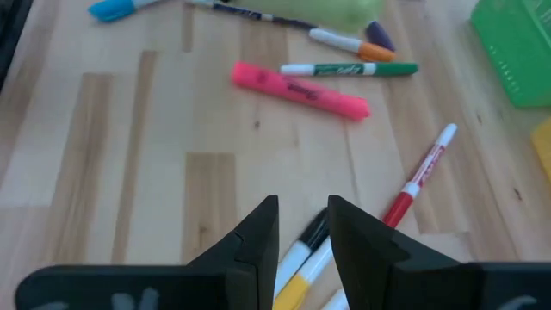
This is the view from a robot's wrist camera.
After turning this image 90 degrees to the left, is the green marker seen at (x=383, y=69) in the top or bottom half?
top
To move the green marker seen at (x=383, y=69) toward the middle of the image, do I slide it right or left?
left
If the photo is cropped starting at the upper edge, would the green marker seen at (x=383, y=69) be removed before the red marker seen at (x=408, y=194)?
yes
